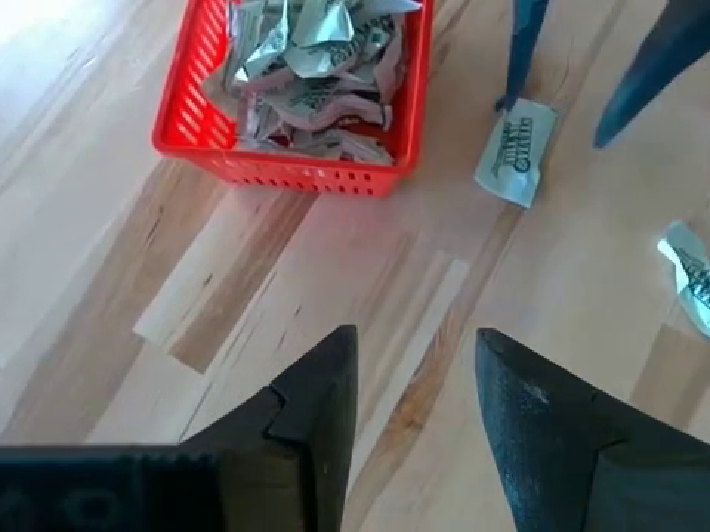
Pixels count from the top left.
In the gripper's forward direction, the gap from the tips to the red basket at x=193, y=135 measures 13 cm.
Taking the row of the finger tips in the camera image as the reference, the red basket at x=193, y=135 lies above it.
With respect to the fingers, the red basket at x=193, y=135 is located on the left.
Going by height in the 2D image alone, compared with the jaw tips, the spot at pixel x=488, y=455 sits lower.
